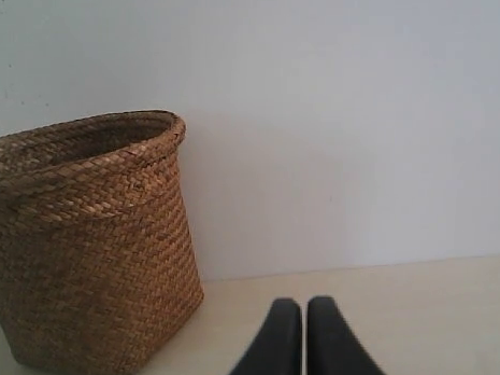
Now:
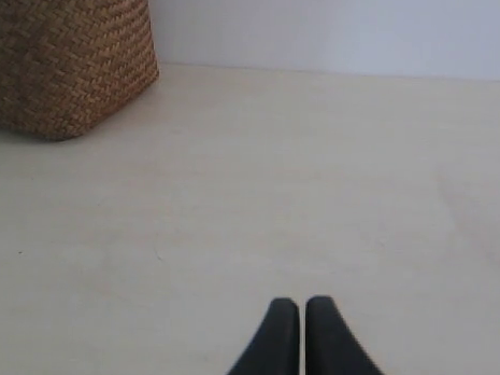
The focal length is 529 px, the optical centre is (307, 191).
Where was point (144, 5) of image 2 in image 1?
[188, 243]
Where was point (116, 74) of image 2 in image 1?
[167, 309]
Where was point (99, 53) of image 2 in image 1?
[151, 294]
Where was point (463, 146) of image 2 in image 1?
[499, 328]
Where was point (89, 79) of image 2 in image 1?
[144, 319]
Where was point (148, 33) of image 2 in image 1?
[193, 265]
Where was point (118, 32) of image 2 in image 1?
[167, 272]
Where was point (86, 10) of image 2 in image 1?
[140, 261]
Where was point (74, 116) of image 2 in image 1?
[131, 356]
